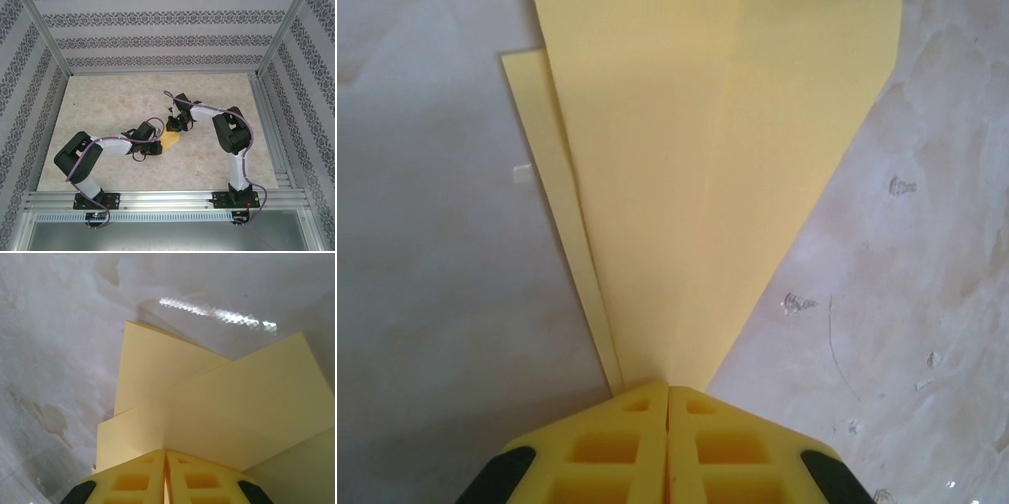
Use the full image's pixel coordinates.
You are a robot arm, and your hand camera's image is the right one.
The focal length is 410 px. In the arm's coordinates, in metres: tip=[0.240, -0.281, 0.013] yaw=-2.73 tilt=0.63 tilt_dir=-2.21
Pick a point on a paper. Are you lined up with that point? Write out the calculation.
Paper: pixel (705, 179)
Where the gripper would land if lowered vertically: (664, 401)
Error right in the picture ≈ 0.010 m
Error up in the picture ≈ 0.050 m
Picture right, in the arm's axes = (cos(yaw), sin(yaw)) = (cos(-2.73), sin(-2.73)) = (-0.916, -0.400)
Picture up, in the arm's axes = (-sin(yaw), cos(yaw)) = (0.400, -0.916)
Move = error right · picture right + error up · picture up = 0.010 · (-0.916, -0.400) + 0.050 · (0.400, -0.916) = (0.011, -0.050) m
New position = tip + move = (0.240, -0.281) + (0.011, -0.050) = (0.251, -0.331) m
Distance to move = √(0.011² + (-0.050)²) = 0.051 m
Lined up (within 0.02 m)? 0.051 ≥ 0.02, so no
